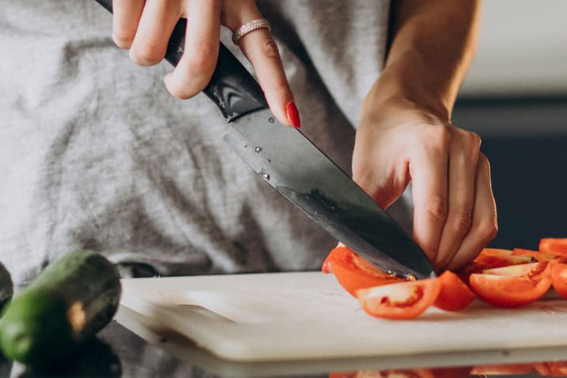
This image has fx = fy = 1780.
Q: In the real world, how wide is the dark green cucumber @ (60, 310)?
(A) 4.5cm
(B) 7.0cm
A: (A)
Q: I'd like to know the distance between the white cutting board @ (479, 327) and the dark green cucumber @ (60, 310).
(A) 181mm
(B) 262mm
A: (B)
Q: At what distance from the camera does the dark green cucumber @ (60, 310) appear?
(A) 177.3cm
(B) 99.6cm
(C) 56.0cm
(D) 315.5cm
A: (B)
